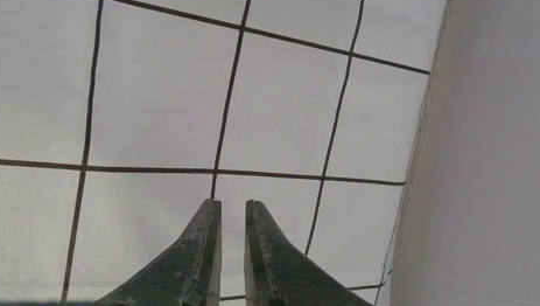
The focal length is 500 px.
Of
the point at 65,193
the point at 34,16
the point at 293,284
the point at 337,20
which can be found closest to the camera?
the point at 293,284

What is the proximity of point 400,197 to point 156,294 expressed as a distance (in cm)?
32.7

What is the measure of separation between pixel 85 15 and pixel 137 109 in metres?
0.051

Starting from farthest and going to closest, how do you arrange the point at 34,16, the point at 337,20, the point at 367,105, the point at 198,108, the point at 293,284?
the point at 367,105 > the point at 337,20 > the point at 198,108 > the point at 34,16 > the point at 293,284

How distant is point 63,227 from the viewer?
0.244m

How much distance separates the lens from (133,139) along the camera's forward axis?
256 mm

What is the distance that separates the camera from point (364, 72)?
13.11 inches

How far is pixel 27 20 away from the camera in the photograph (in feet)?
0.707

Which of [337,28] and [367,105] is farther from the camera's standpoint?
[367,105]

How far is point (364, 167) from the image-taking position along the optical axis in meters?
0.354

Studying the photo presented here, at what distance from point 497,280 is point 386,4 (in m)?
0.221

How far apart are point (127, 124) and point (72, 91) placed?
0.032 metres

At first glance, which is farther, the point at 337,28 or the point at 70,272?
the point at 337,28

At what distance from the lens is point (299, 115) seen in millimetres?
312

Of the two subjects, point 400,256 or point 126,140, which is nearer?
point 126,140

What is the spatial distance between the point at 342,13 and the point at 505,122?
16.0 cm

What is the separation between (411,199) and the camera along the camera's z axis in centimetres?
39.3

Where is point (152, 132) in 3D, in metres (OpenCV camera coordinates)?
(-0.062, -0.011, 0.260)

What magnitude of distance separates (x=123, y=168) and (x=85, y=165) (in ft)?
0.064

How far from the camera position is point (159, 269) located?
0.295 ft

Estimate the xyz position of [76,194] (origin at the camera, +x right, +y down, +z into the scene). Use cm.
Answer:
(-9.6, 2.1, 24.4)

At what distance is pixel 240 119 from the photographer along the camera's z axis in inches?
11.41

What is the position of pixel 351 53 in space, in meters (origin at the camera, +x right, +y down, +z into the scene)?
(0.051, -0.063, 0.323)
